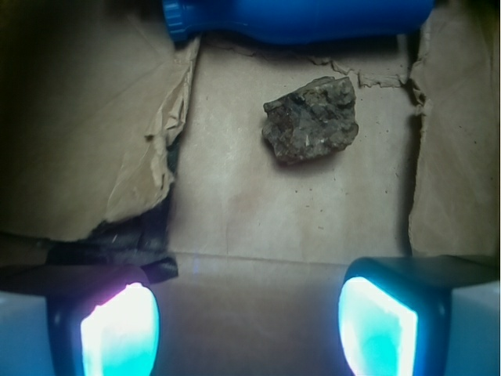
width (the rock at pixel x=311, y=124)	36 mm
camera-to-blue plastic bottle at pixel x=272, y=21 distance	97 mm
